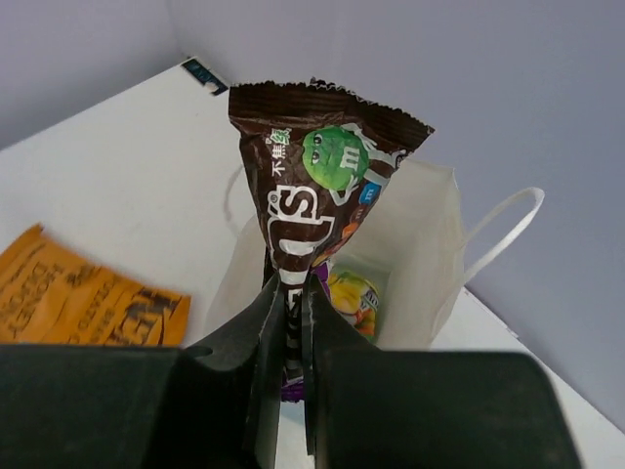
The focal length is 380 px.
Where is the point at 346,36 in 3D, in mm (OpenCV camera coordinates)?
(39, -238, 444)

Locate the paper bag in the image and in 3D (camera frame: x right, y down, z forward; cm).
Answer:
[420,245], at (10.5, 0.5, 37.4)

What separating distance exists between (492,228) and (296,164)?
41.4 centimetres

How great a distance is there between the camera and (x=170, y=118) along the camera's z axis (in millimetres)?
661

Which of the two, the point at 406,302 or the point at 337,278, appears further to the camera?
the point at 337,278

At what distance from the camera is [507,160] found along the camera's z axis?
0.385 m

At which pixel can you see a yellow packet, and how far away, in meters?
(354, 298), 0.454 meters

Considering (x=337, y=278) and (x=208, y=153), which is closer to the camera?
(x=337, y=278)

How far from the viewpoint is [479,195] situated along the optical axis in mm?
440

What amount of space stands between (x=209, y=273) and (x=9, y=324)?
0.769 ft

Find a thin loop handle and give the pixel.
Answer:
(503,230)

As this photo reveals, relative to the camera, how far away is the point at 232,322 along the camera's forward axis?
0.309 feet

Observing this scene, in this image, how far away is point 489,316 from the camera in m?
0.530

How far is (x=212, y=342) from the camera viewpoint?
82 millimetres

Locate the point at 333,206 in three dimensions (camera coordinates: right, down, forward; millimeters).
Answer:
(6, -10, 114)

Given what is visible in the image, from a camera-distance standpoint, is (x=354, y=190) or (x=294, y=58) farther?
(x=294, y=58)

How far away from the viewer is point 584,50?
11.03 inches

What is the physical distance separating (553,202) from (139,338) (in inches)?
18.47

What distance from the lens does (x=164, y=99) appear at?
68.1 cm

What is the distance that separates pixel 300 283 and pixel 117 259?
0.488 metres
